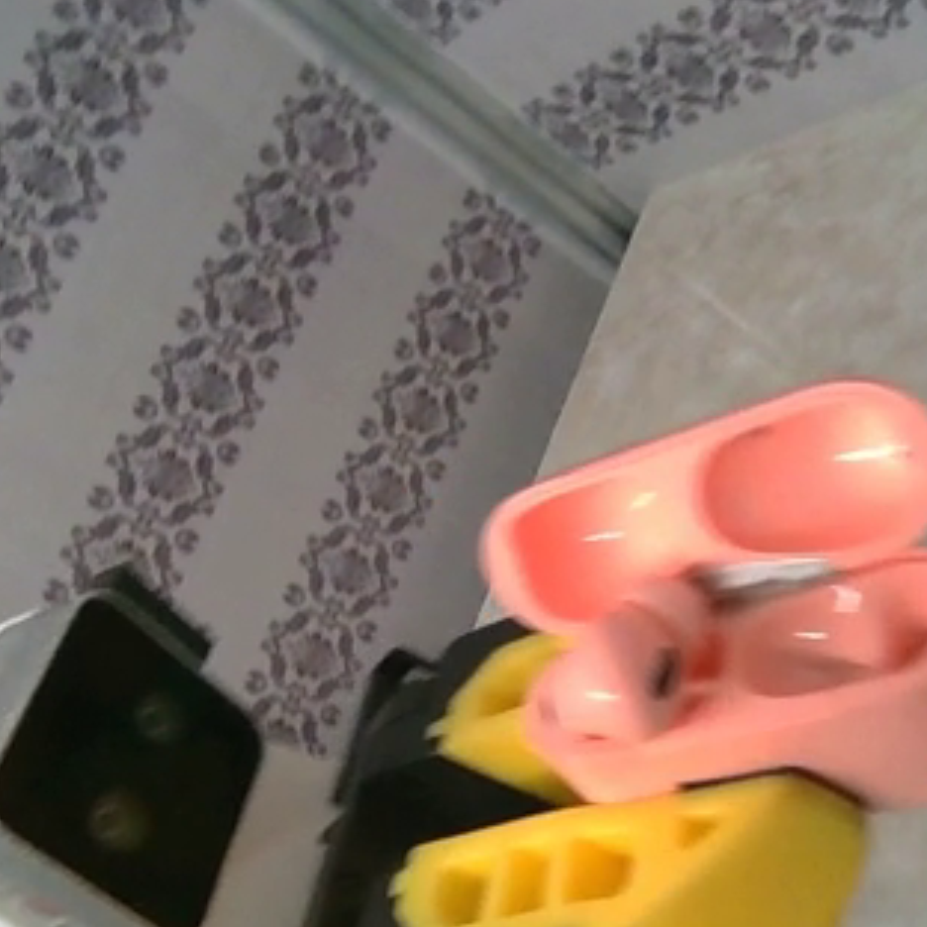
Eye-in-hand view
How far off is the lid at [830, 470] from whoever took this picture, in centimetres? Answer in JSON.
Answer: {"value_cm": 13.9}
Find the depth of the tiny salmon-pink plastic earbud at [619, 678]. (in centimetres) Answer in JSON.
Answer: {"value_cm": 13.4}
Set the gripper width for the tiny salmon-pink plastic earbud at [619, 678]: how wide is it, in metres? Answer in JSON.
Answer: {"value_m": 0.013}
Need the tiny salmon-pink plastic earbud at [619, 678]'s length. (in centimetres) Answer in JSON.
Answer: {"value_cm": 2.1}
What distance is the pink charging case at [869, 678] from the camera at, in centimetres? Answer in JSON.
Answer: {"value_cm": 13.6}
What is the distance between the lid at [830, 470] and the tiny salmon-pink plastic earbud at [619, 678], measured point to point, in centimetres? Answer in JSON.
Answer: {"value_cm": 3.6}
